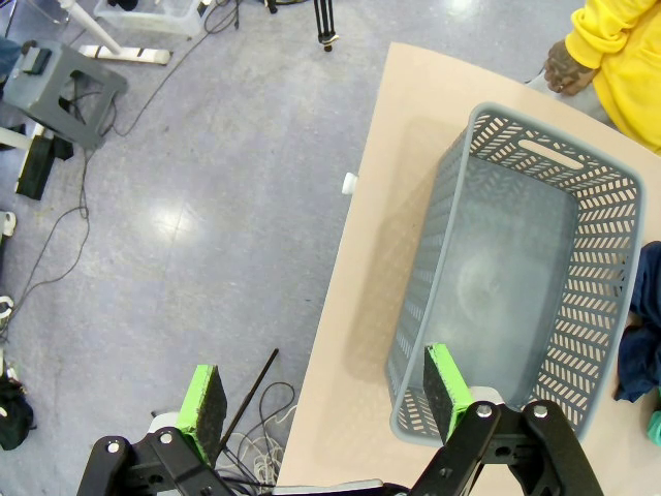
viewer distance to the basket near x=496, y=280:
412 millimeters.
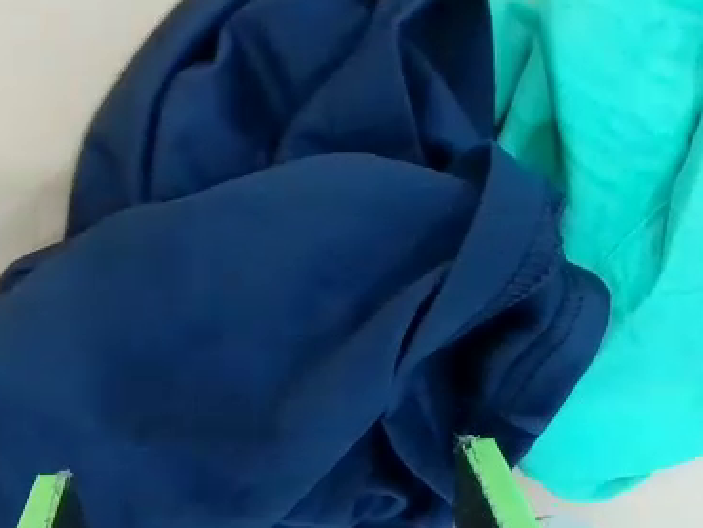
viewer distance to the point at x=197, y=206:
171 millimeters.
